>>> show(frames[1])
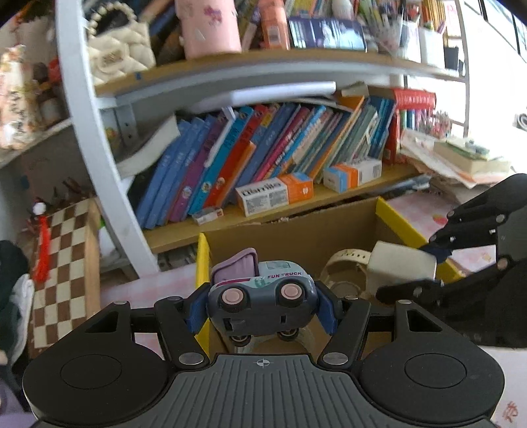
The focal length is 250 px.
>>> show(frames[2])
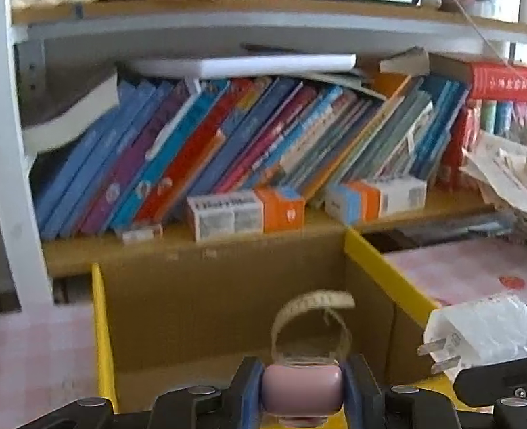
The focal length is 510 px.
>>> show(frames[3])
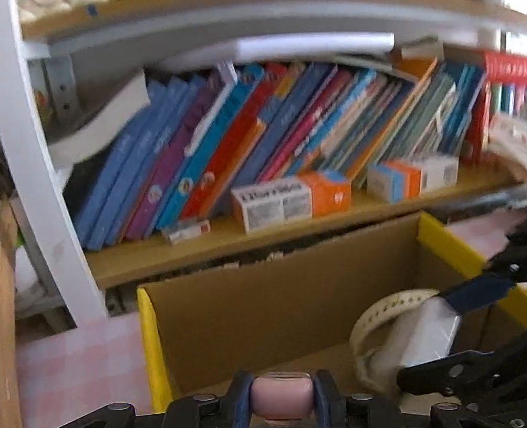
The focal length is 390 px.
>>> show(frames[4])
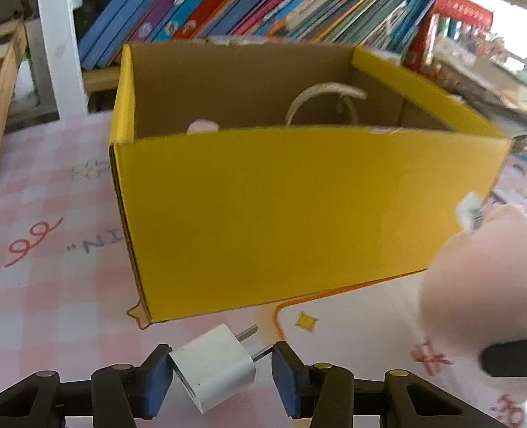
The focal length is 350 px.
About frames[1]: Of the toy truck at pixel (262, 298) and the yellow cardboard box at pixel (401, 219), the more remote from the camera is the yellow cardboard box.
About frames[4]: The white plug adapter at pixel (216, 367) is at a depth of 123 mm.
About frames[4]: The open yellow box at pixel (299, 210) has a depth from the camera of 167 mm.
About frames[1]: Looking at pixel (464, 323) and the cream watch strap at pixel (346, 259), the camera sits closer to pixel (464, 323).
